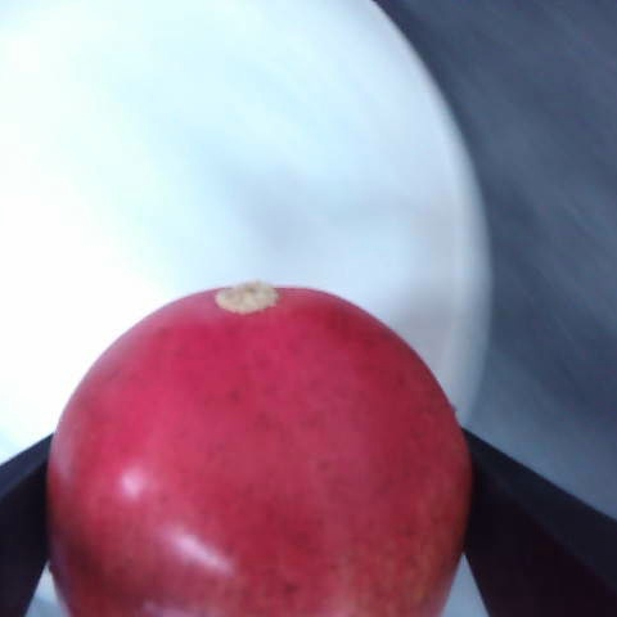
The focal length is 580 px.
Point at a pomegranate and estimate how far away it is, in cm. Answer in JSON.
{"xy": [259, 450], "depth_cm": 8.0}
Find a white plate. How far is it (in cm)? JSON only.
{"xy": [28, 207], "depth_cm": 19.7}
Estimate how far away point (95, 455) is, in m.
0.086
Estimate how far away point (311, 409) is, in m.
0.083
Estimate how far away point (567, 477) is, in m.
0.176
